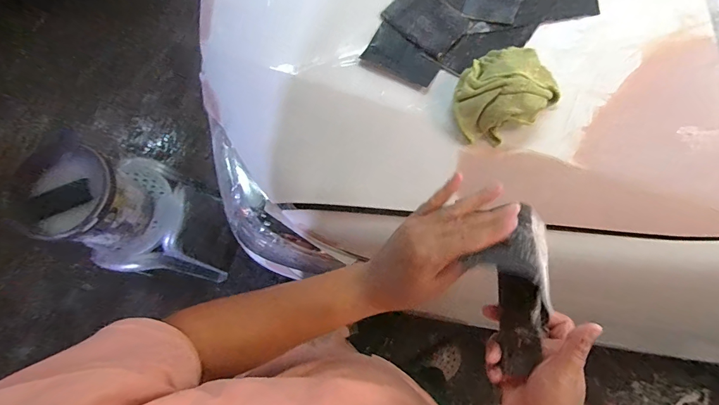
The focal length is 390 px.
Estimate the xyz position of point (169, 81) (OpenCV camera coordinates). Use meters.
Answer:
(-0.862, -0.547, 1.748)

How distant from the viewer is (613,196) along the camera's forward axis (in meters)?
0.462

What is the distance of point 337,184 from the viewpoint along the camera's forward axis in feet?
1.925

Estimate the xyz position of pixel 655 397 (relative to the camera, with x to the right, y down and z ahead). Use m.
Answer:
(1.176, 0.774, 1.533)

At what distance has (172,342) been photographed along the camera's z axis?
0.371 m

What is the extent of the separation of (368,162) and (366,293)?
0.734 feet

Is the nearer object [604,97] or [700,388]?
[604,97]

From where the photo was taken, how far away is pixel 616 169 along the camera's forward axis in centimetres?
46.4

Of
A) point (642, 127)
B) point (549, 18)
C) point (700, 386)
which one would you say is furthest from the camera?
point (700, 386)

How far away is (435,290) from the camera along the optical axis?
0.364 meters

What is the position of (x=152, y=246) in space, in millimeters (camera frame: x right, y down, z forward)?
(-593, 126, 1103)

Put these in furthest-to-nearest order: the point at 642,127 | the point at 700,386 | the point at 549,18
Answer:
the point at 700,386
the point at 549,18
the point at 642,127

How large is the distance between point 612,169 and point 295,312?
1.345 ft

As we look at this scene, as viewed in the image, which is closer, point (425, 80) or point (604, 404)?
point (425, 80)

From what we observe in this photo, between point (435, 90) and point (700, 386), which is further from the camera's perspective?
point (700, 386)

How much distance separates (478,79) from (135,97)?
6.258 feet

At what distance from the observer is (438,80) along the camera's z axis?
534mm

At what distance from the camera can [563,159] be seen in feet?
1.577

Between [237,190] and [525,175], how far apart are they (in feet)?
1.649

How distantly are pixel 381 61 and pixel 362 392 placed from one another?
17.01 inches

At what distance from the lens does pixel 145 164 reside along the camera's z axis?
1.115 m

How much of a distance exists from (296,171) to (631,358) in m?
1.646

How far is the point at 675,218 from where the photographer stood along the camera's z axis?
1.435 feet
